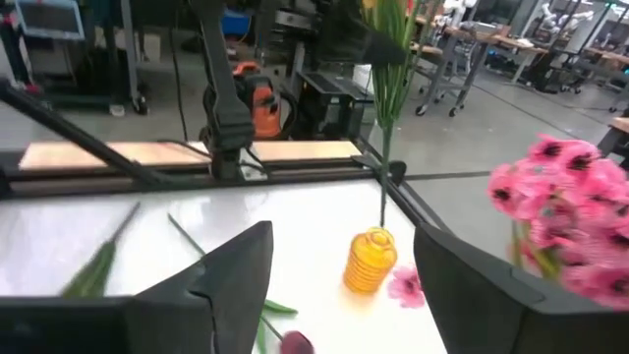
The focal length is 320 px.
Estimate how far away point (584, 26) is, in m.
4.767
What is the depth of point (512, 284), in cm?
6.5
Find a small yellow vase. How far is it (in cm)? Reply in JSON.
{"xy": [371, 261], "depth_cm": 46.0}
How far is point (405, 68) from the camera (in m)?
0.274
